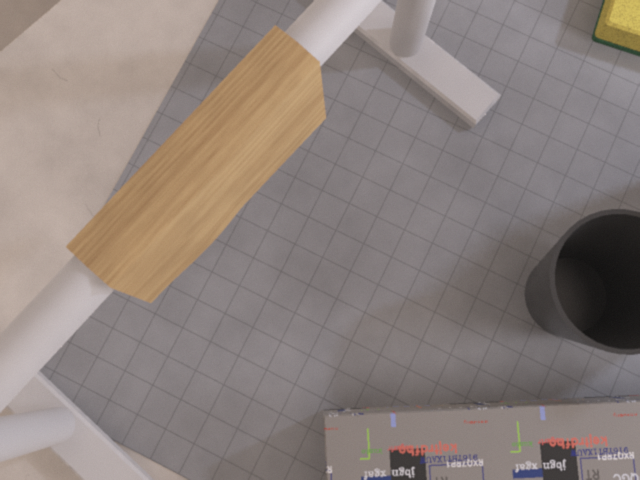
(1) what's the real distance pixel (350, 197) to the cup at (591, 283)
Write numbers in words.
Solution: Eighteen centimetres.
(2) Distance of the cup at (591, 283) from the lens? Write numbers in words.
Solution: Fifty centimetres.
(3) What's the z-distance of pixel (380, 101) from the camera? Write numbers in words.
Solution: Fifty-two centimetres.
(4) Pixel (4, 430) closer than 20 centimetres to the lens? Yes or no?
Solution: No.
